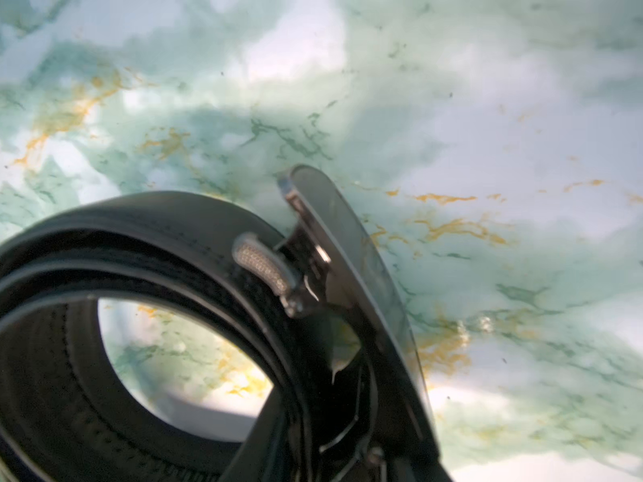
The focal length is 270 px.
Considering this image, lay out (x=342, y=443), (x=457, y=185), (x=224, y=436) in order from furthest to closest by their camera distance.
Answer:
(x=224, y=436) → (x=457, y=185) → (x=342, y=443)

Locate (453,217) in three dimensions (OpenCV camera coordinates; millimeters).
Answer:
(47, -8, 93)

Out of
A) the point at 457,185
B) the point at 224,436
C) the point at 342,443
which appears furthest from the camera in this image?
the point at 224,436

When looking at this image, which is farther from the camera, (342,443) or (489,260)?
(489,260)

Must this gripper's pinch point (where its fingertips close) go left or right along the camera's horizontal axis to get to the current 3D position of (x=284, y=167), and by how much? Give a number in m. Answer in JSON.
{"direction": "left", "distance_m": 0.018}

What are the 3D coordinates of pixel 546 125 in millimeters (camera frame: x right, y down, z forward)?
(71, -34, 82)

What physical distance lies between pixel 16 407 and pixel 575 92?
0.212 m

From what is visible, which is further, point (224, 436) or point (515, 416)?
point (224, 436)

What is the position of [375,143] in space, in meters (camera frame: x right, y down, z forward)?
(0.020, -0.032, 0.095)

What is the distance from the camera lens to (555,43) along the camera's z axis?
0.252 ft

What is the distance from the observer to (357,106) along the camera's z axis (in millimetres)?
94

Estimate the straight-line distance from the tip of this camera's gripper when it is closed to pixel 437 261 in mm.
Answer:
57

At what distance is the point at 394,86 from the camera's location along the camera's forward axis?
0.293 ft

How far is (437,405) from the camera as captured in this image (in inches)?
4.32

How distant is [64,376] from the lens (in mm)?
116

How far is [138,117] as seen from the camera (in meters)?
0.114

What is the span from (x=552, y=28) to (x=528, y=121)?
0.97 inches

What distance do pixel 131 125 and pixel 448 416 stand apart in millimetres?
174

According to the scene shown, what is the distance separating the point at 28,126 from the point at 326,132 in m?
0.142

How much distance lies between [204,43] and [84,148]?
0.073 m

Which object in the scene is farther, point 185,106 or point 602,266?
point 185,106

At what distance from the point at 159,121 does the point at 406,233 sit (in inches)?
4.27

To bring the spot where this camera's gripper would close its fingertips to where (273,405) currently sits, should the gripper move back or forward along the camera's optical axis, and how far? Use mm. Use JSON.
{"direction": "back", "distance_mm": 28}

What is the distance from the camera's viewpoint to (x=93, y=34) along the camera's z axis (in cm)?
11.2

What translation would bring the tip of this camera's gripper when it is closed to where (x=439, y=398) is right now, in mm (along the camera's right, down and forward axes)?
(44, 11, 13)

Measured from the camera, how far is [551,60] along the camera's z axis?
78 mm

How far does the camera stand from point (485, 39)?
0.081 metres
